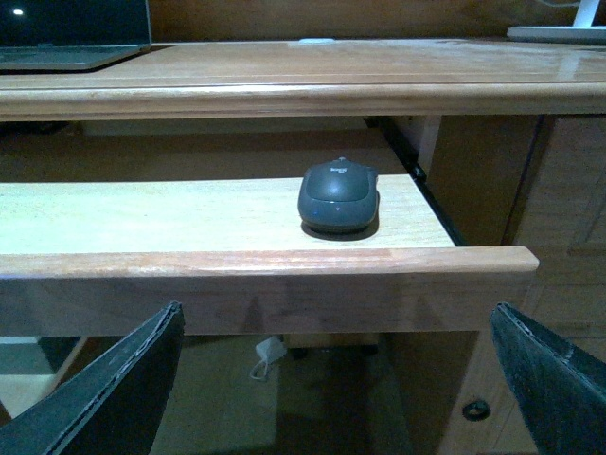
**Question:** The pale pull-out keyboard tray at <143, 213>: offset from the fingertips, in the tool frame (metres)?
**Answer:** Shift 0.137 m left, 0.069 m down and 0.192 m forward.

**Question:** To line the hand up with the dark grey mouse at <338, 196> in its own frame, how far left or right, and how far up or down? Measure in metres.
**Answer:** Aligning the claw with the dark grey mouse at <338, 196> in the gripper's own frame takes 0.015 m right and 0.036 m down.

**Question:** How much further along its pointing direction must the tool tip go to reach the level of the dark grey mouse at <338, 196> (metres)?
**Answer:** Roughly 0.155 m ahead of the tips.

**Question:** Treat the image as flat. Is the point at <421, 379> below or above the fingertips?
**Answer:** The point at <421, 379> appears below the fingertips in the image.

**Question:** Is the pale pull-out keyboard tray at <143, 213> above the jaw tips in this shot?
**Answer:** Yes.

